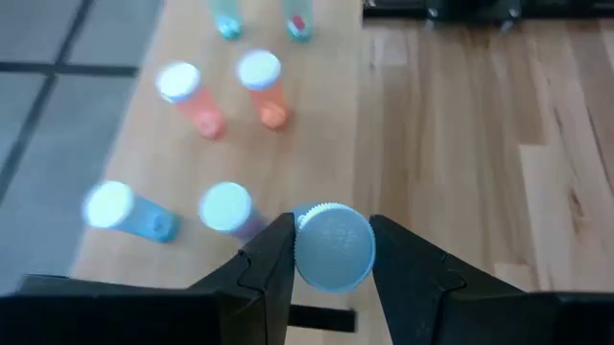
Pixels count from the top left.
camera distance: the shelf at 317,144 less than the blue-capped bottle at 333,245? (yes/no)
No.
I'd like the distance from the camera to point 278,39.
About 27.5 cm.
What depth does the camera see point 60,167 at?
About 140.3 cm from the camera.
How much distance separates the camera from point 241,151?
It's about 23.9 cm away.
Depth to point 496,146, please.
37.7 cm or so.
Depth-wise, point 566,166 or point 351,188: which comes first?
That would be point 351,188.
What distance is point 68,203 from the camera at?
Around 133.7 cm.
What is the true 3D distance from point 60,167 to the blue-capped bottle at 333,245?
173.8 cm
